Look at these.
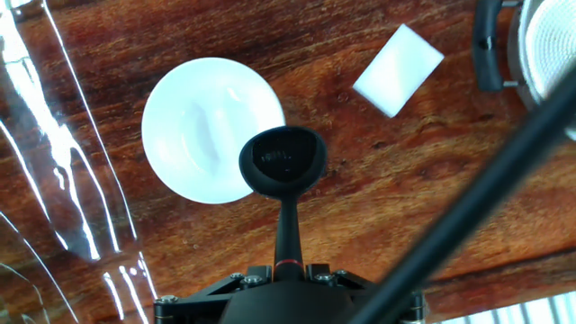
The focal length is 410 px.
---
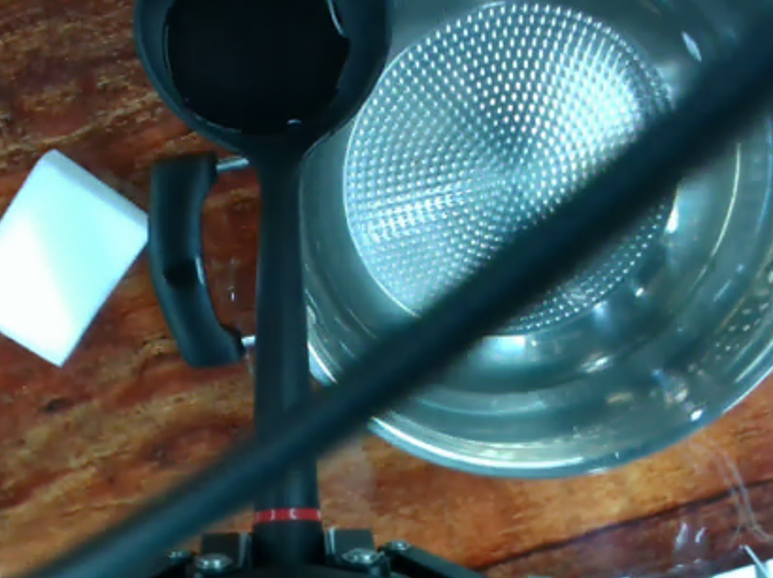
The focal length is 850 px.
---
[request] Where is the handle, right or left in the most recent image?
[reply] Left
